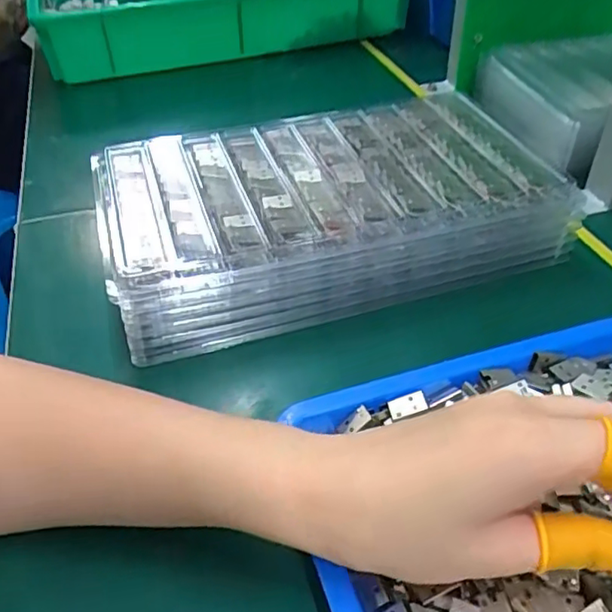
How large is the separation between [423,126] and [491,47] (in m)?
0.195

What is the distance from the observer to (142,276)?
1.080 feet

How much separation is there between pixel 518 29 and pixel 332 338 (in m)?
0.376

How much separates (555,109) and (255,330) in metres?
0.428

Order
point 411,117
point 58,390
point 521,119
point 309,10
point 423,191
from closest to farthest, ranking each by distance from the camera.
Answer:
1. point 58,390
2. point 423,191
3. point 411,117
4. point 521,119
5. point 309,10

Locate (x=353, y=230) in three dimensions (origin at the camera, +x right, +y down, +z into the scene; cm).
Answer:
(2.8, -4.5, 35.8)

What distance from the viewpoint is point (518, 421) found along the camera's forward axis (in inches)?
7.54

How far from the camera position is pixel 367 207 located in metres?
0.372

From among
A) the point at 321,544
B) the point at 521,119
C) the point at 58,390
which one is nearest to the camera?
the point at 321,544

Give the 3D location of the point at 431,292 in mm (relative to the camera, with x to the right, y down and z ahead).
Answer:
(80, -9, 385)

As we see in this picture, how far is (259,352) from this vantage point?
37.1cm

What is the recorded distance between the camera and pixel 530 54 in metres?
0.571

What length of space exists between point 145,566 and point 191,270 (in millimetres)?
149

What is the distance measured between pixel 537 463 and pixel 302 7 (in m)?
0.648

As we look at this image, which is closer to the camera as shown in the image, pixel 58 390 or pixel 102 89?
pixel 58 390

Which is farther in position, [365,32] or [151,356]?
[365,32]

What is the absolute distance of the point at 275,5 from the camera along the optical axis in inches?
26.50

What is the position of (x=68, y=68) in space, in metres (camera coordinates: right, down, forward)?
(-0.281, -0.282, 0.718)

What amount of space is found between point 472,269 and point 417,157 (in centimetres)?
8.8

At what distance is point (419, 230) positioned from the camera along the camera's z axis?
36.5 centimetres

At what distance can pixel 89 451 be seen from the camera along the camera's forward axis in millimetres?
246

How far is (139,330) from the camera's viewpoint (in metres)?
0.338

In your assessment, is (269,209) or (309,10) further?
(309,10)
